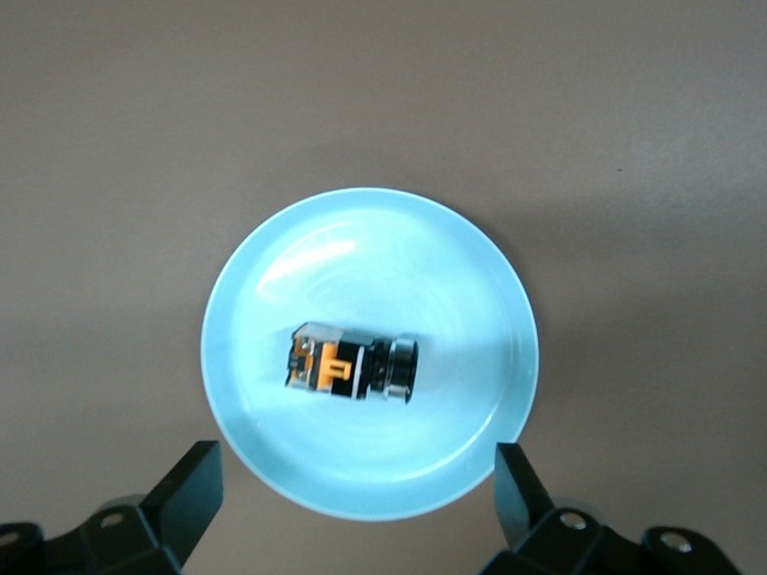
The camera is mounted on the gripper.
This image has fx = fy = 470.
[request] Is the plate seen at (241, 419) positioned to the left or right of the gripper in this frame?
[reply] left
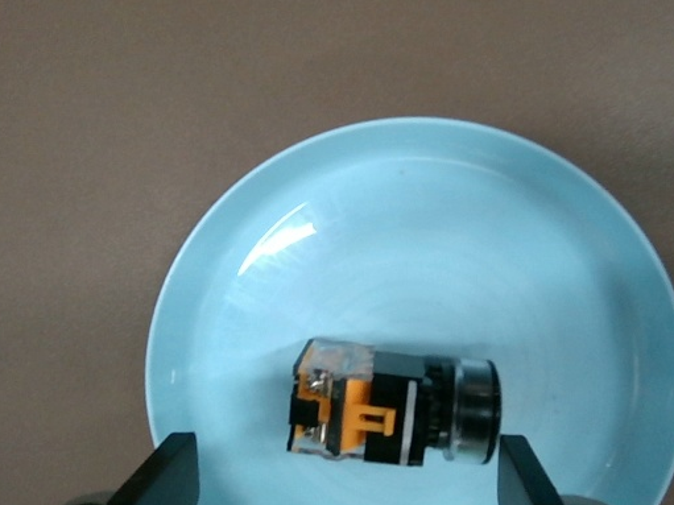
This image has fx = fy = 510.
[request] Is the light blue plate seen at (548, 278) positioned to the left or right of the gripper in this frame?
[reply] right
